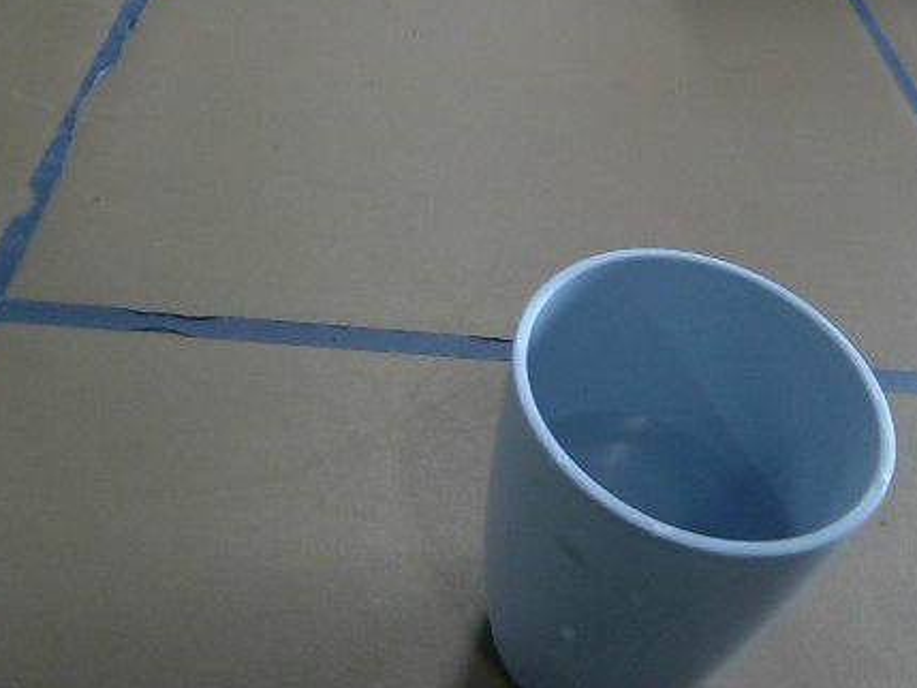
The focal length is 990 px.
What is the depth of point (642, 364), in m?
0.245
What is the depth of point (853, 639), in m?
0.280
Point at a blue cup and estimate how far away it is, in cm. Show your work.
Position in the image: (697, 439)
Edges: (490, 627), (802, 302)
Span in pixels = sqrt((802 - 490)^2 + (627 - 302)^2) = 451 px
Real span: about 11.0 cm
Distance = focal length * real span / span in pixels = 990 * 11.0 / 451 = 24.1 cm
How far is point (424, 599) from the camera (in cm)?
26.9
